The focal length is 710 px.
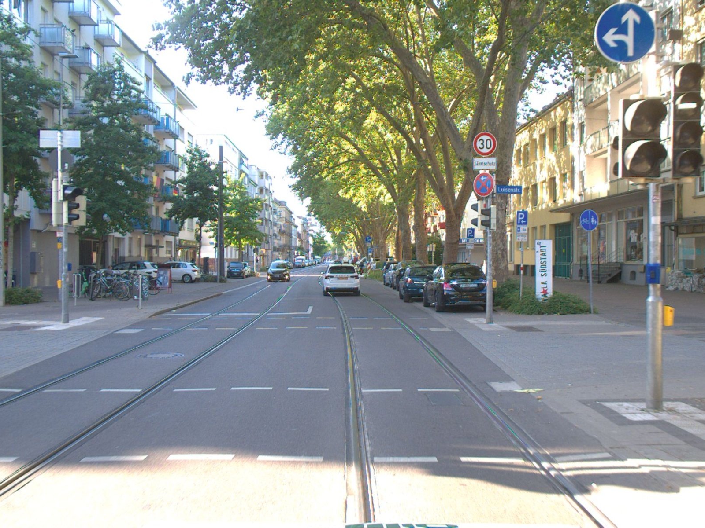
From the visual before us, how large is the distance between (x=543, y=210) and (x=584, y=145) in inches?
373

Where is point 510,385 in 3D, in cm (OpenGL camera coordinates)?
(196, -144, -883)

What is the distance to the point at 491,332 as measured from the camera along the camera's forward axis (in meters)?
15.8

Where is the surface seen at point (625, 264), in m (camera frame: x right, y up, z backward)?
(15.27, -0.01, -39.53)

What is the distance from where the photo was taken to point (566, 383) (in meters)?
8.86

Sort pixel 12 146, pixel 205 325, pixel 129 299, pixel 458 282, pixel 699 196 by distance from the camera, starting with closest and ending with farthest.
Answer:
pixel 205 325
pixel 458 282
pixel 12 146
pixel 129 299
pixel 699 196

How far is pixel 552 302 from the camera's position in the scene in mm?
20948

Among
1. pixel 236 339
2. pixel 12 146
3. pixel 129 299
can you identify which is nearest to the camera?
pixel 236 339

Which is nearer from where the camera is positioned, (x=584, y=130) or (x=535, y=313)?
(x=535, y=313)

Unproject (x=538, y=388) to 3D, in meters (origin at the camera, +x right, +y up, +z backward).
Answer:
(2.22, -1.42, -8.47)

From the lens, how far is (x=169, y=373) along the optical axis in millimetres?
10036

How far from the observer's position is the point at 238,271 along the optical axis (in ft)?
218

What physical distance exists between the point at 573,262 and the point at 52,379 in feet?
146

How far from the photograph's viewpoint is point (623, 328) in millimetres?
16488

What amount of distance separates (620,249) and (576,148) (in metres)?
10.4

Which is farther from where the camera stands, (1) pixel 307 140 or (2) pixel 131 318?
(1) pixel 307 140

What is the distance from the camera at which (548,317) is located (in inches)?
759

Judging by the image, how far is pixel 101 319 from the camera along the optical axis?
19.5m

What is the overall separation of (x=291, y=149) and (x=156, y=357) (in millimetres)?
59450

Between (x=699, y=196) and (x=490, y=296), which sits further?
(x=699, y=196)

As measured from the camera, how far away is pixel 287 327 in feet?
55.2

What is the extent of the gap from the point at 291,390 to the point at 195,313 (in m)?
13.8

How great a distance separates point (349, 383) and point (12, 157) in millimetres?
19844
